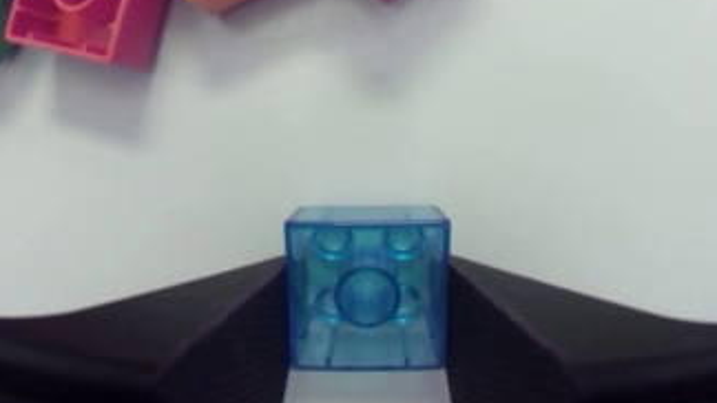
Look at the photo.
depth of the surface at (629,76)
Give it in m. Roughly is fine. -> Approximately 0.11 m.
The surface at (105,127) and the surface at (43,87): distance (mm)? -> Approximately 23 mm.
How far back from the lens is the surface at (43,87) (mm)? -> Approximately 113 mm.
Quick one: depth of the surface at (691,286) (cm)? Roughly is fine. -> Approximately 12 cm.
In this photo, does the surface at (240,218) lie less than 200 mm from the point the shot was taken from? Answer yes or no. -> Yes.
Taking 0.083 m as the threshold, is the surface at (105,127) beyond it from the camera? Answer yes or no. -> Yes.
